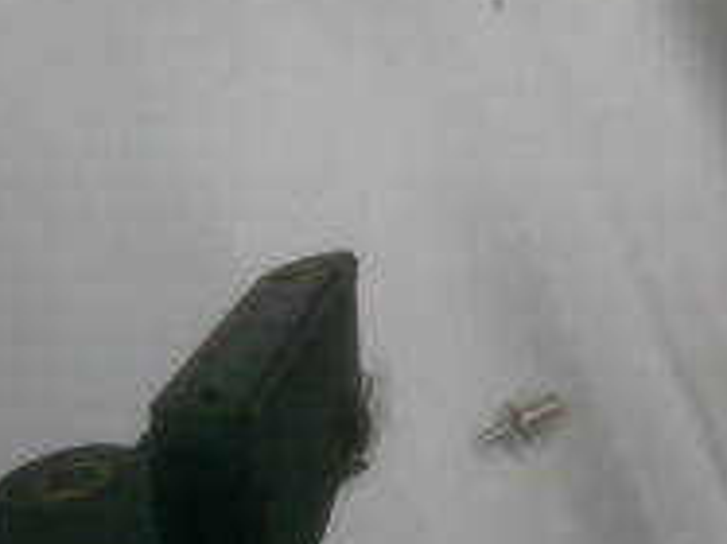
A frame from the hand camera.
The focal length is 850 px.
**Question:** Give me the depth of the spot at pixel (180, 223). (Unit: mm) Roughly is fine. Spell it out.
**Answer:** one hundred seventy-six millimetres

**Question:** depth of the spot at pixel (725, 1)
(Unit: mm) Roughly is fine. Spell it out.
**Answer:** one hundred seventy-three millimetres

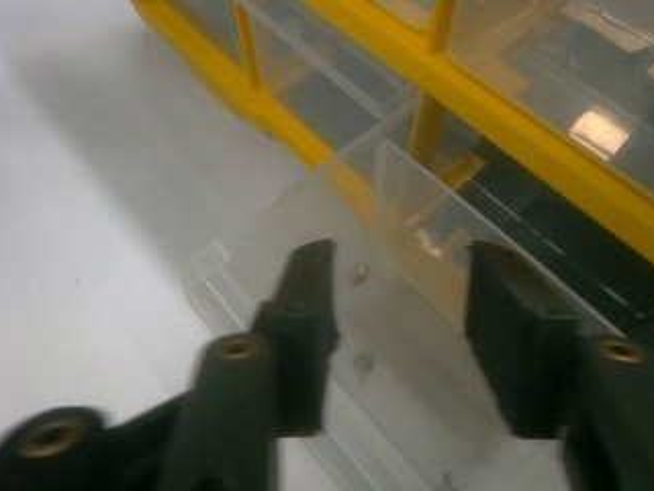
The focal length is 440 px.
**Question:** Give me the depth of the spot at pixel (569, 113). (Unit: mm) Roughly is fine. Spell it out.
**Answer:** one hundred fourteen millimetres

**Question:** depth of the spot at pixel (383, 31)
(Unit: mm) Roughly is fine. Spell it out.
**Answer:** one hundred forty-three millimetres

